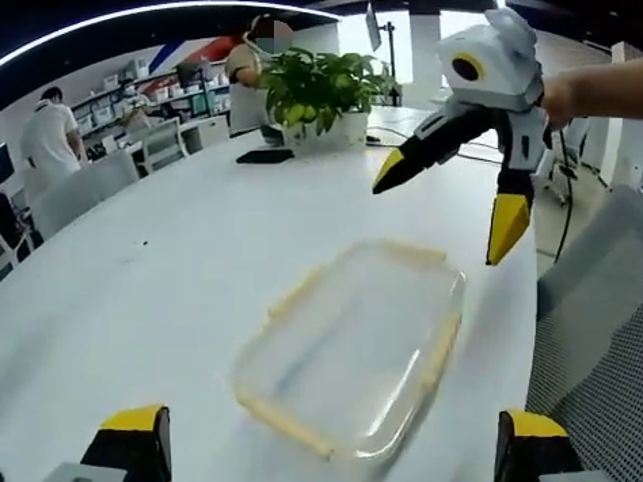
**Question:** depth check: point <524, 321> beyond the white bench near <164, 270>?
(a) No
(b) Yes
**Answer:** a

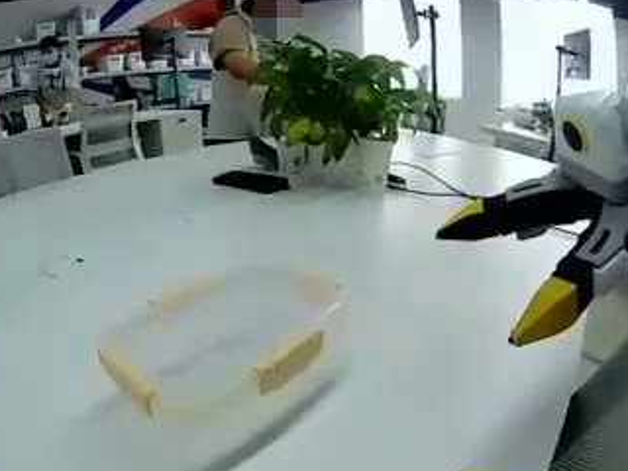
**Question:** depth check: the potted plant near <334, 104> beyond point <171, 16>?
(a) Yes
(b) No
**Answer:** b

